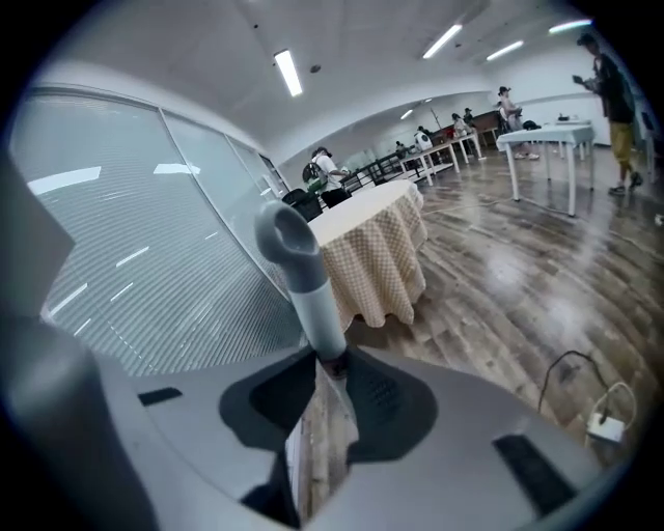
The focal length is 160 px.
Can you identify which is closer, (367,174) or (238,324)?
(238,324)

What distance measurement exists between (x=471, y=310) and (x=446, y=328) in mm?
188

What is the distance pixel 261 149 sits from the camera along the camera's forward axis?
2729 mm

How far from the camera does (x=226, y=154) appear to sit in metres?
1.34

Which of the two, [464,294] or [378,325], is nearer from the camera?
[378,325]

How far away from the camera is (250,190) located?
61.80 inches

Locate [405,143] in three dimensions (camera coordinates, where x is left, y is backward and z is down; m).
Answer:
(-2.036, -3.559, -3.515)

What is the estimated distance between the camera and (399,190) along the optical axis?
66.8 centimetres

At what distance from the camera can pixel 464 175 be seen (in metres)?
2.39

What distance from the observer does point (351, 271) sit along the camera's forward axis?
611 mm

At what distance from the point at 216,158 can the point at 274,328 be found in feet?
5.44

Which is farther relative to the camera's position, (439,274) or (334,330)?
(439,274)

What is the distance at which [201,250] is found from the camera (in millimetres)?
729

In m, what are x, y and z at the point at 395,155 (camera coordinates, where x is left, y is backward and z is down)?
(-1.671, -3.532, -3.012)

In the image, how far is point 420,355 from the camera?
28.66 inches

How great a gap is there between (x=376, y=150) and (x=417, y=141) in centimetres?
148.9

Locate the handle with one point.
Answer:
[306,286]

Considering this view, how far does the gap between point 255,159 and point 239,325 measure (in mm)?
2702
